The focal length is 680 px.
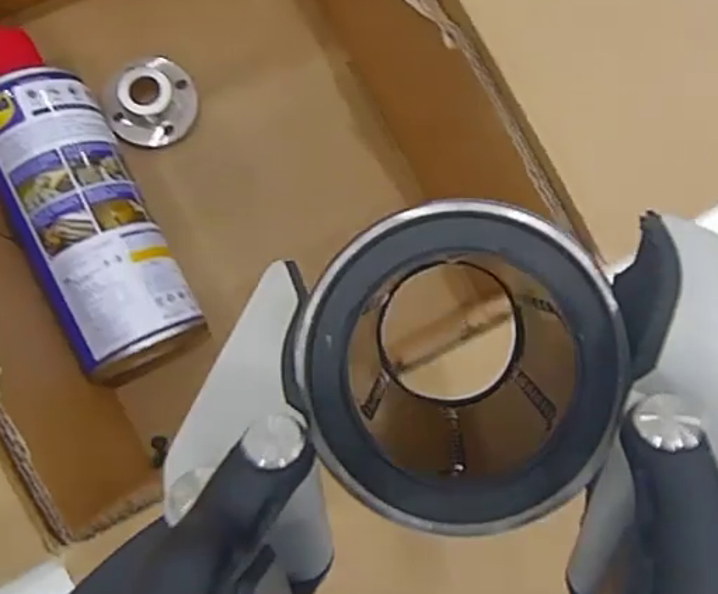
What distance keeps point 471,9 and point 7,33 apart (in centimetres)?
25.9

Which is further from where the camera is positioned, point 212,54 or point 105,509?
point 212,54

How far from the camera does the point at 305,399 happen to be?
10.4cm

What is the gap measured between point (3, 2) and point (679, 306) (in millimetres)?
445

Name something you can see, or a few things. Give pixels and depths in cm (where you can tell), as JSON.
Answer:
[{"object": "small round metal flange", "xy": [152, 101], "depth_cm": 41.3}, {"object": "red cap", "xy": [6, 54], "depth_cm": 37.1}, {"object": "hollow metal cylinder", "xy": [463, 368]}]

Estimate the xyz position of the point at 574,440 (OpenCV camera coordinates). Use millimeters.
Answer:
(31, 22, 98)

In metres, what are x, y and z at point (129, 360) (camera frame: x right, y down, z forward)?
(-0.117, 0.033, 0.353)

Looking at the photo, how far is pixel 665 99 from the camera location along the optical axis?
271 millimetres

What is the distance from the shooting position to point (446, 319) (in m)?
0.399

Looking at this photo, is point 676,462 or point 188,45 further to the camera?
point 188,45

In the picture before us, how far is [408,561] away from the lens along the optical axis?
25.6 cm

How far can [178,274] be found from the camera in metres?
0.371

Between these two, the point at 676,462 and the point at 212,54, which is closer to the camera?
the point at 676,462

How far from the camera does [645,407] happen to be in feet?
0.276

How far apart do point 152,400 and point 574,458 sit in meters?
0.342

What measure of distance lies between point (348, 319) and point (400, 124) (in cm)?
32.0

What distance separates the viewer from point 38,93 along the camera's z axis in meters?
0.356

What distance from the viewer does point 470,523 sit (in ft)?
0.339
